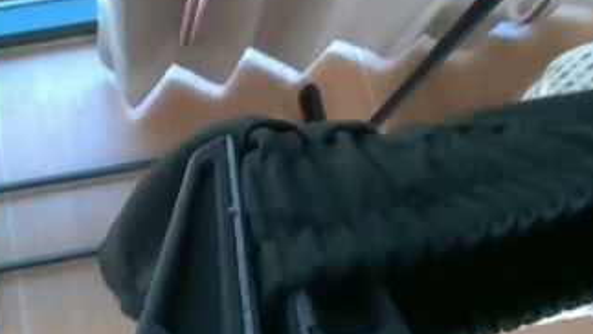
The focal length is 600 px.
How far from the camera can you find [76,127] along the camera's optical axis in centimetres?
123.6

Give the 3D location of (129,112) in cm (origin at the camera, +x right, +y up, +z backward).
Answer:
(-36.2, 11.9, -127.3)

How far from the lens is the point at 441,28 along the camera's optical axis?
1.424 m

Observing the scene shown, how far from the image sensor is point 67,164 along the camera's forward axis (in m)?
1.208

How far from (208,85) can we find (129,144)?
222 mm

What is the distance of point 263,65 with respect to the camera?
4.536ft

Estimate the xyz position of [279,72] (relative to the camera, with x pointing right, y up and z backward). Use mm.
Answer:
(-41, 216, -1386)

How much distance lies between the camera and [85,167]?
1.214m

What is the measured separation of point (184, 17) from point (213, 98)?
0.279m

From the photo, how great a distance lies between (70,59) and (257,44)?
1.358 ft

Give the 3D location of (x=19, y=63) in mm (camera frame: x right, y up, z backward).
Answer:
(-605, 230, -1248)

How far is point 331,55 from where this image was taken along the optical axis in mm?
1429

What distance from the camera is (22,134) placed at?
120.5 centimetres

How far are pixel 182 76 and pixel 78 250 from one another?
0.447 m

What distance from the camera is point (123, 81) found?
111.7 cm

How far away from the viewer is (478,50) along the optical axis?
5.001 ft

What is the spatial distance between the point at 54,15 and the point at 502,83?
104.1 cm

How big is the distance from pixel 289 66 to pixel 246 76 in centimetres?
9.9
